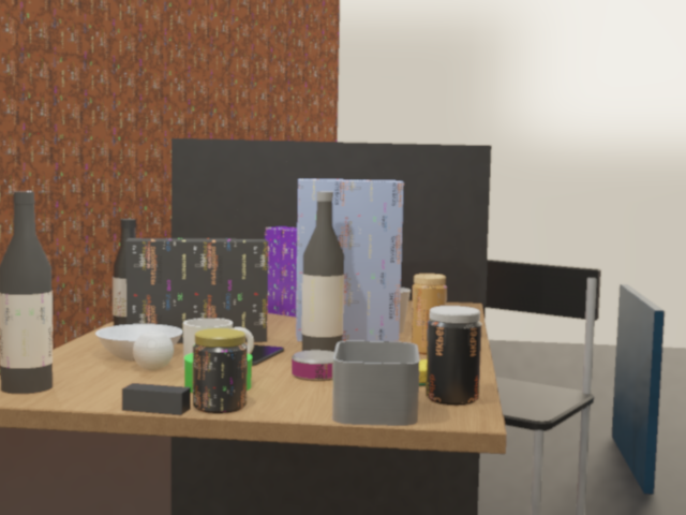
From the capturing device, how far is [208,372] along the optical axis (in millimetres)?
1297

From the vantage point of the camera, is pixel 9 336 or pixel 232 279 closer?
pixel 9 336

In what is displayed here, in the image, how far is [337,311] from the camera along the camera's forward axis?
168.0 cm

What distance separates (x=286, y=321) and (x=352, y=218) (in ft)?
1.160

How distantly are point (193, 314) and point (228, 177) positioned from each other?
27.43 inches

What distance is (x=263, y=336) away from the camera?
1.811 metres

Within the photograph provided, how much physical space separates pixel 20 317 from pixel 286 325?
2.346ft

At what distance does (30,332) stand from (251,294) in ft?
1.648

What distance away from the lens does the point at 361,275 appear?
182.6 centimetres

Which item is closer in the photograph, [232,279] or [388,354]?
[388,354]

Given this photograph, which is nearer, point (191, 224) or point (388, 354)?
point (388, 354)

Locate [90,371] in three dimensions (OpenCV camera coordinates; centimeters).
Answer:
(-42.0, 19.0, 154.5)

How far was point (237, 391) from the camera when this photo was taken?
4.298 feet

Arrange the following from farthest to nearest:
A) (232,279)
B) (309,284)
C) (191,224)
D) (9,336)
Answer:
(191,224)
(232,279)
(309,284)
(9,336)

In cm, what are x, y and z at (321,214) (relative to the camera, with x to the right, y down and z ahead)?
(-4.0, -7.9, 167.4)

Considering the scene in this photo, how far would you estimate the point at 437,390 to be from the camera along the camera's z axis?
1374mm

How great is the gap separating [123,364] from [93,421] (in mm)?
301

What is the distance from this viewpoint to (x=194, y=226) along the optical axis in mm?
2427

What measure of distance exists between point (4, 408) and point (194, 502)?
1269mm

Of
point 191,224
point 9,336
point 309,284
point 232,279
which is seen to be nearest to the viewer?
point 9,336

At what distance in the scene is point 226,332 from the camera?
1334 millimetres

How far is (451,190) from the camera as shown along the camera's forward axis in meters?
2.337

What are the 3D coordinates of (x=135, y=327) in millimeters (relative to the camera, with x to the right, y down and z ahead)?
(-385, 131, 1726)
